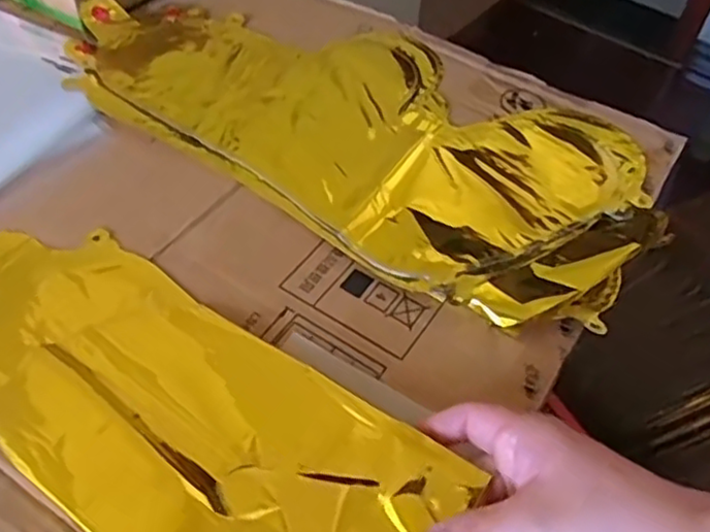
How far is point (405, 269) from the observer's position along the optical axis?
0.434 m

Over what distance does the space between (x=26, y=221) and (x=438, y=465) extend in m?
0.309

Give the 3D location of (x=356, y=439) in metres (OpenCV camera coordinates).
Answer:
(0.001, 0.088, 0.345)

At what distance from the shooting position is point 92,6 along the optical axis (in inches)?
23.28

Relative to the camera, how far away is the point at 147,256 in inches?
17.19

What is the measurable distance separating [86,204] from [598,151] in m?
0.377

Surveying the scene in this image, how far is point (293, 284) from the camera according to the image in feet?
1.417

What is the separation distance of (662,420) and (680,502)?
425 millimetres

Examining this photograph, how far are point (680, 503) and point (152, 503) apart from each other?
235mm

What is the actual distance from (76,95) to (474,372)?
1.210 feet

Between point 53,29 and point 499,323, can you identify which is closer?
point 499,323

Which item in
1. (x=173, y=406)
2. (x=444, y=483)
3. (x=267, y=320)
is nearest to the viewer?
(x=444, y=483)

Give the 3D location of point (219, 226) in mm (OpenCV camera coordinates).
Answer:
(-89, -26, 455)

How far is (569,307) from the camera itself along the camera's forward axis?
423 millimetres

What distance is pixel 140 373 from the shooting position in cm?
37.8

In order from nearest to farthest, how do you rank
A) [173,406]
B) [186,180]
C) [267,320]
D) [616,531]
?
[616,531] < [173,406] < [267,320] < [186,180]

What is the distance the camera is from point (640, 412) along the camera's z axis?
671 mm

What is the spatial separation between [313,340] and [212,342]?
2.31 inches

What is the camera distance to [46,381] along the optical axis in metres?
0.366

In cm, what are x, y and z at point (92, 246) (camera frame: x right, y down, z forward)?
(-16.6, -1.2, 43.9)

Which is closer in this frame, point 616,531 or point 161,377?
point 616,531

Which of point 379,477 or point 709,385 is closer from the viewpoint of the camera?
point 379,477

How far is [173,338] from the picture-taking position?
0.393 meters
